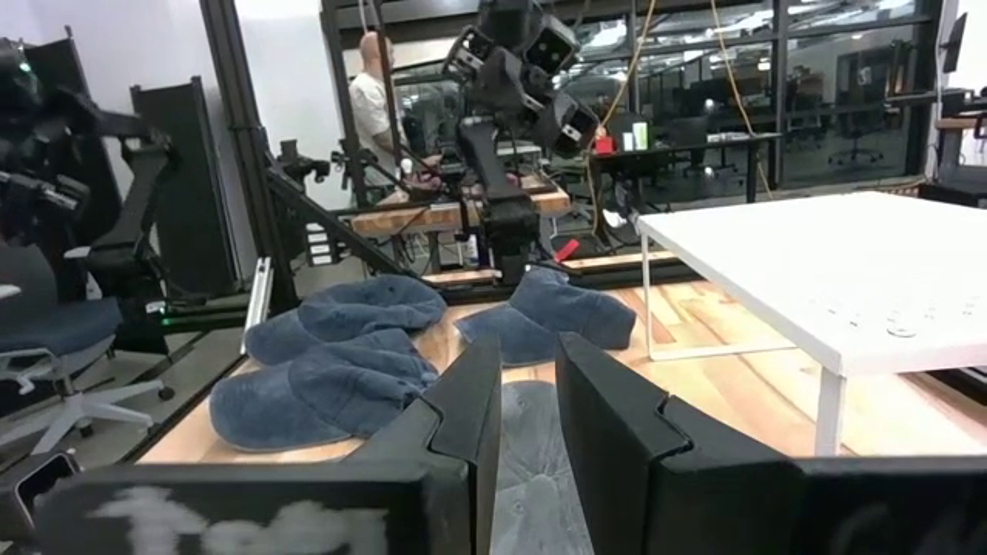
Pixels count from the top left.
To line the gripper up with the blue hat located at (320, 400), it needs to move 168 millimetres left.
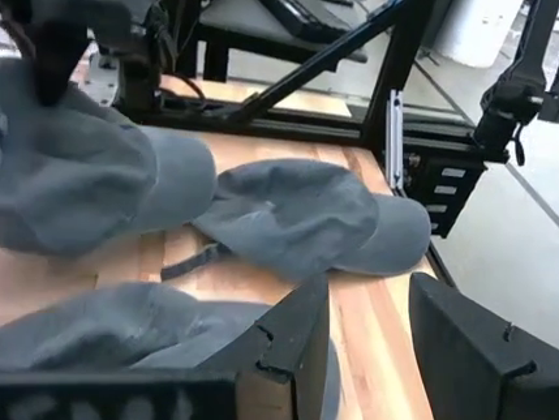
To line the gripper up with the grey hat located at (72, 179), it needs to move 217 millimetres left.
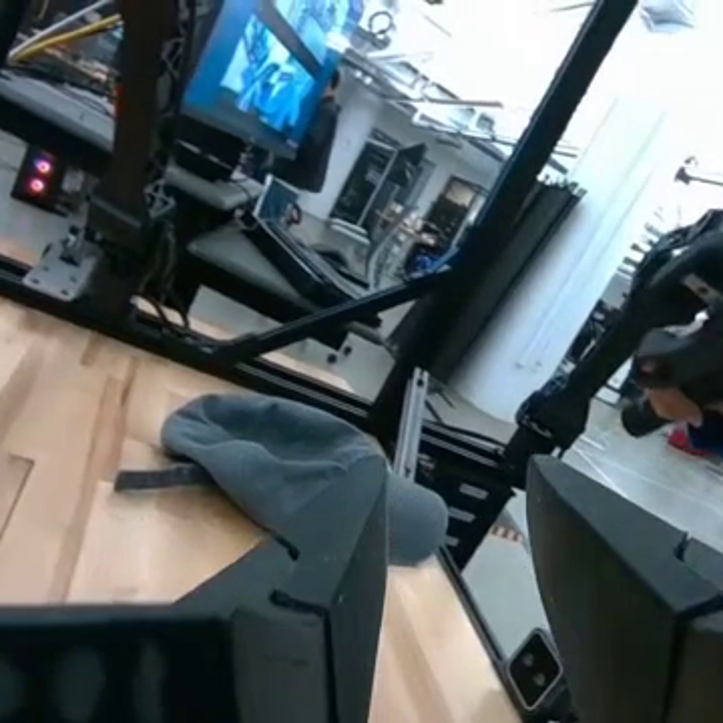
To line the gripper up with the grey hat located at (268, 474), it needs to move 106 millimetres left.
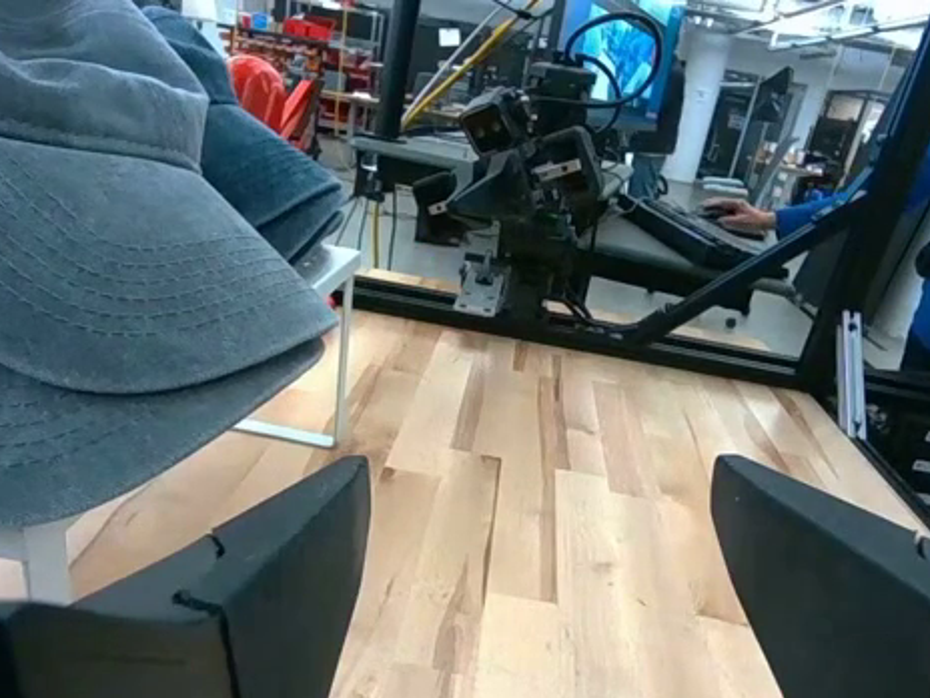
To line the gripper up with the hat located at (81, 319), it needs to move 123 millimetres left.
